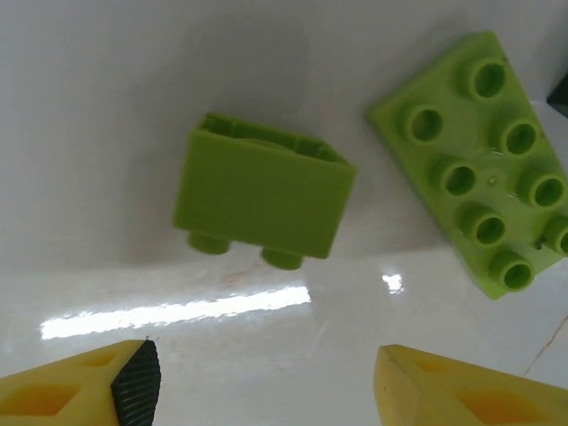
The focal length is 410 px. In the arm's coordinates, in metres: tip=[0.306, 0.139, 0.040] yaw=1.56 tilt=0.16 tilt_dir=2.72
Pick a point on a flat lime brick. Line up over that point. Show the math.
Flat lime brick: at (483, 163)
Where the gripper would land: (267, 302)
Error right in the image ≈ 0.052 m
Error up in the image ≈ 0.043 m
Image right, in the arm's axes = (cos(yaw), sin(yaw)) = (cos(1.56), sin(1.56)) = (0.011, 1.000)
Image up, in the arm's axes = (-sin(yaw), cos(yaw)) = (-1.000, 0.011)
Move = error right × image right + error up × image up = 0.052 × (0.011, 1.000) + 0.043 × (-1.000, 0.011) = (-0.042, 0.052) m
Goal = tip + move = (0.306, 0.139) + (-0.042, 0.052) = (0.264, 0.191) m
Length of the move = √((-0.042)² + 0.052²) = 0.067 m
Lined up before moving (within 0.02 m)? 0.067 ≥ 0.02, so no
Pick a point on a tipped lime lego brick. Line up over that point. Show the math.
Tipped lime lego brick: at (261, 189)
Where the gripper would land: (267, 302)
Error right in the image ≈ -0.002 m
Error up in the image ≈ 0.042 m
Image right, in the arm's axes = (cos(yaw), sin(yaw)) = (cos(1.56), sin(1.56)) = (0.011, 1.000)
Image up, in the arm's axes = (-sin(yaw), cos(yaw)) = (-1.000, 0.011)
Move = error right × image right + error up × image up = -0.002 × (0.011, 1.000) + 0.042 × (-1.000, 0.011) = (-0.042, -0.002) m
Goal = tip + move = (0.306, 0.139) + (-0.042, -0.002) = (0.264, 0.137) m
Length of the move = √((-0.042)² + (-0.002)²) = 0.042 m
Lined up before moving (within 0.02 m)? 0.042 ≥ 0.02, so no
